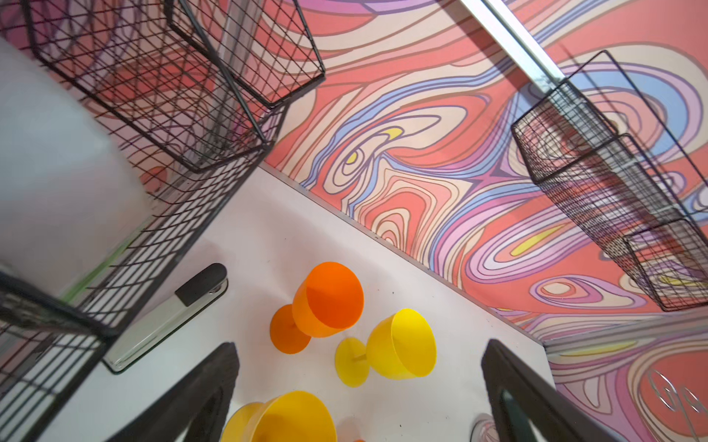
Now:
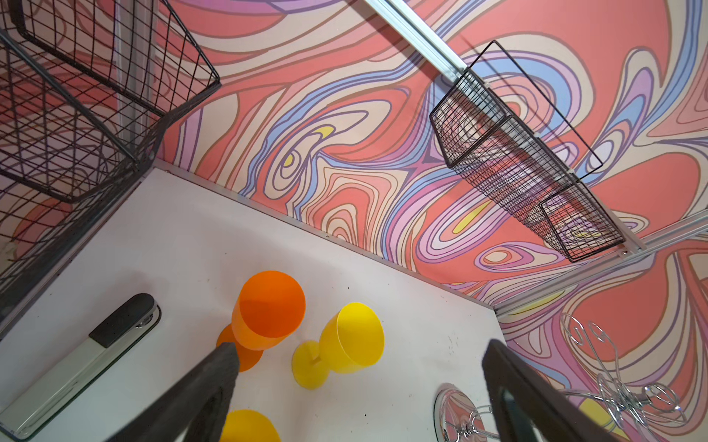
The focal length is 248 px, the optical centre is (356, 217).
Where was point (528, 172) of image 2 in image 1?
[616, 200]
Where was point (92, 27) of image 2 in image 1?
[209, 22]
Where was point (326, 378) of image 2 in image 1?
[366, 379]
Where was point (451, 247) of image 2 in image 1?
[506, 269]
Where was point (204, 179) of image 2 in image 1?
[272, 166]
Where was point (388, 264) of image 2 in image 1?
[433, 276]
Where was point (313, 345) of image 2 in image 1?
[356, 343]
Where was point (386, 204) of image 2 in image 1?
[442, 213]
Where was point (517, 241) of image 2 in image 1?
[585, 275]
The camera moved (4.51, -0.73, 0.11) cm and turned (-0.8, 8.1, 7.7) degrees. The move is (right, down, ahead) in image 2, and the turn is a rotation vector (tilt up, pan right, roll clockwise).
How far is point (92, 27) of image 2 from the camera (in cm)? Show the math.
Same point in image 1: (209, 22)
Lens distortion: small, but non-square pixels can throw off triangulation
Estimated depth: about 31.2 cm
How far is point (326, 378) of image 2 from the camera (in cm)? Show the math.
Same point in image 1: (366, 379)
Lens distortion: small, but non-square pixels can throw off triangulation
Estimated depth: about 46.1 cm
